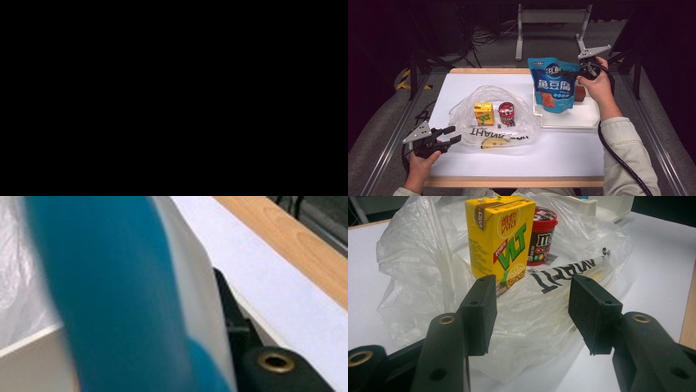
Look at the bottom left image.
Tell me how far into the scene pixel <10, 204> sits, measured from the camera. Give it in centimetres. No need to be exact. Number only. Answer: 28
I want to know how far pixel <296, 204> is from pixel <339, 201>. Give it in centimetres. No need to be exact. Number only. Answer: 16
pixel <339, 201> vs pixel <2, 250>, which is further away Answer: pixel <339, 201>
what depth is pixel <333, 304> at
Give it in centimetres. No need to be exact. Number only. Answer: 36
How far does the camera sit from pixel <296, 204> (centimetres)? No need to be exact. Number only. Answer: 143
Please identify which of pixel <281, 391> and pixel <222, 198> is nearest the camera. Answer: pixel <281, 391>
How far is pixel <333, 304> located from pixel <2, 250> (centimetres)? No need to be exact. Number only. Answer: 27
